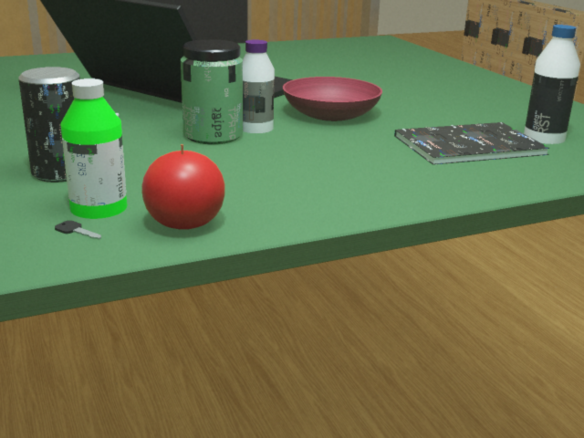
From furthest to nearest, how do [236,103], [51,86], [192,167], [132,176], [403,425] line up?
[403,425]
[236,103]
[132,176]
[51,86]
[192,167]

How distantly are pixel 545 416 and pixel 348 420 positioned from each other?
459 mm

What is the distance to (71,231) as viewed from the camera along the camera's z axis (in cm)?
71.9

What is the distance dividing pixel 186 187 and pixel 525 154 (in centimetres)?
50.4

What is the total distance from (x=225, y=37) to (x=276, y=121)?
1.18 metres

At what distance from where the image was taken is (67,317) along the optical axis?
198.3 centimetres

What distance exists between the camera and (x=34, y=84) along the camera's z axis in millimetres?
787

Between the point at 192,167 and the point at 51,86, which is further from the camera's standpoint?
the point at 51,86

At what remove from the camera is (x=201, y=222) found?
713 mm

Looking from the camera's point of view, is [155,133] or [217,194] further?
[155,133]

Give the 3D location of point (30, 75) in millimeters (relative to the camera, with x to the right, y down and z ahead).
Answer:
(-292, -160, 802)

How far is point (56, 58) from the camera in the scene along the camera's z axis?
1420 millimetres

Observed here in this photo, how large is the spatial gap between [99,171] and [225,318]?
131.0 centimetres

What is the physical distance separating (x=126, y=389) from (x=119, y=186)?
3.509 ft

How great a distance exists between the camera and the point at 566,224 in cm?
264.1

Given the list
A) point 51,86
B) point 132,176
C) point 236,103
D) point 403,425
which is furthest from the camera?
point 403,425

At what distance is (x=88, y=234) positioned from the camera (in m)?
0.71

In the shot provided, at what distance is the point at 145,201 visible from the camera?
0.71 meters

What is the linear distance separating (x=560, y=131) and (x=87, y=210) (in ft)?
2.17

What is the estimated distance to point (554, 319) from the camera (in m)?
2.04

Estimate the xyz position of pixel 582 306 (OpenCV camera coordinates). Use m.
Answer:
(0.855, 0.256, 2.114)

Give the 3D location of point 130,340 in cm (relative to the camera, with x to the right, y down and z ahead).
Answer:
(-42.6, 32.0, 188.8)

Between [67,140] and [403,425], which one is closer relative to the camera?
[67,140]
